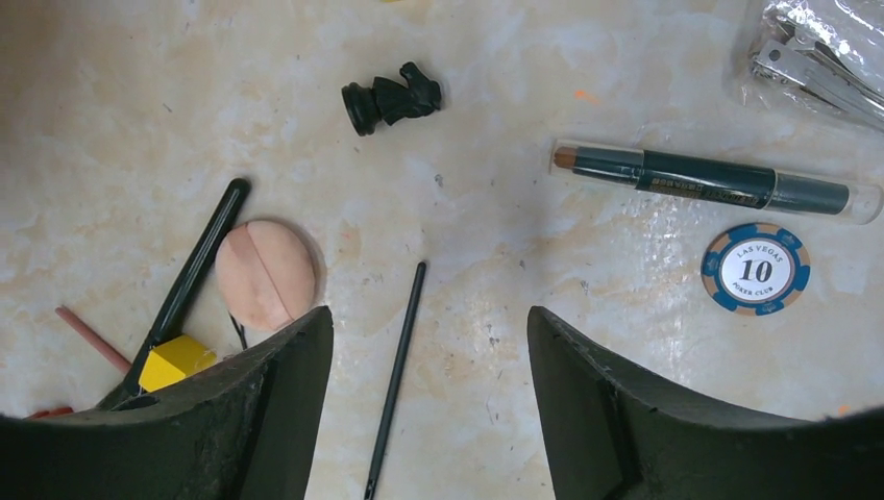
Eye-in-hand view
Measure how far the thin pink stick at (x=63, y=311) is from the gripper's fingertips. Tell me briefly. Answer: Close to 0.275 m.
